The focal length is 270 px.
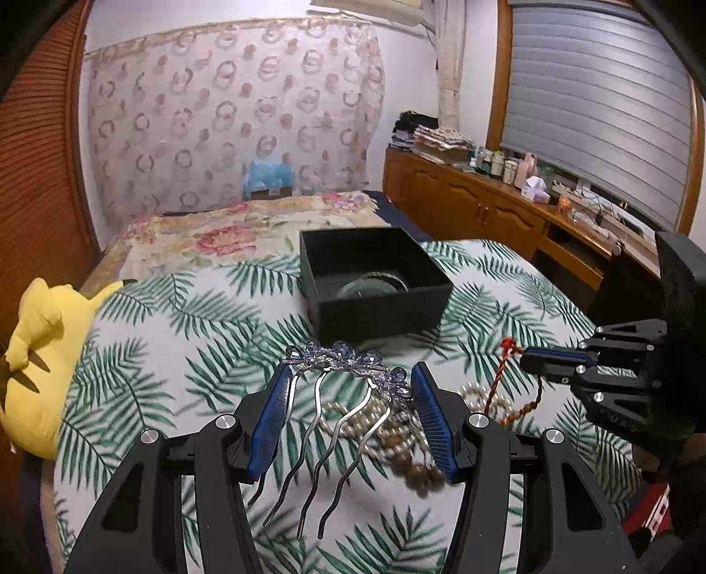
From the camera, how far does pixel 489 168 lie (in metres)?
1.548

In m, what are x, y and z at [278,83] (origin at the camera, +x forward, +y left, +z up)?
(1.446, 0.543, 1.568)

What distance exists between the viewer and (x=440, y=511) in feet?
0.448

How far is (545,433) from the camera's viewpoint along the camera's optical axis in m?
0.063

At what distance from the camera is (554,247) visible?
3.267ft

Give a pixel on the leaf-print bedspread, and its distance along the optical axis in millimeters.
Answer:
(177,353), 217 millimeters

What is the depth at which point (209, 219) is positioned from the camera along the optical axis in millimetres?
1157

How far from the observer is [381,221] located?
1253 mm

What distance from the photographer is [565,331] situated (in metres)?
0.289

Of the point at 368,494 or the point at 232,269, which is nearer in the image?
the point at 368,494

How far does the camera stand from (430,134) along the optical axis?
1.560 m

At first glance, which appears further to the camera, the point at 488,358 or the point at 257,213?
the point at 257,213

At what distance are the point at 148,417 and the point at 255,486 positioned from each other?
0.110 meters

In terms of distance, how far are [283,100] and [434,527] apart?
2.223 meters

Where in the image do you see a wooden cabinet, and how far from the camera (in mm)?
[490,211], 1308 mm

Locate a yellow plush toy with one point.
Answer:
[40, 353]

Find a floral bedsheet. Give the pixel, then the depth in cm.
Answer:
(230, 230), 108.3 cm

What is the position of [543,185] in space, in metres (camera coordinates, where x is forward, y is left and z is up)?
(1.101, -1.026, 0.618)

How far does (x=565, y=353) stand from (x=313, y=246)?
0.276 meters

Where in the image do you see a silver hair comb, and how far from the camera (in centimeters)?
[340,353], 12.5 centimeters

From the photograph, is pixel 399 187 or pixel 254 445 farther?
pixel 399 187

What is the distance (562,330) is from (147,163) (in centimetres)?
231.8
